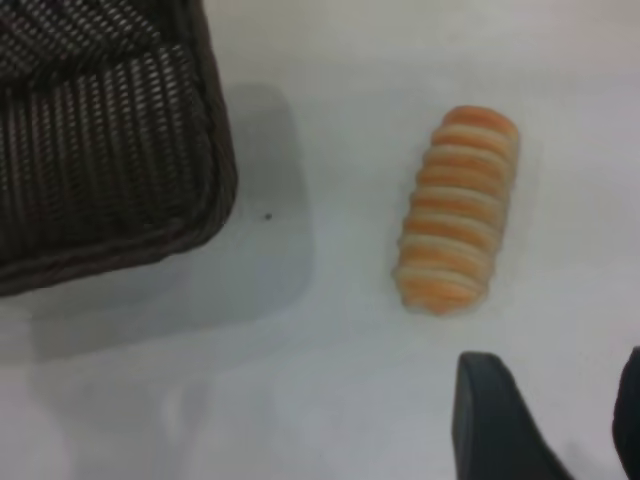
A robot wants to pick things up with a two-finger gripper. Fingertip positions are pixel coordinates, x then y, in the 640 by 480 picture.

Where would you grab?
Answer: [[396, 202], [523, 226]]

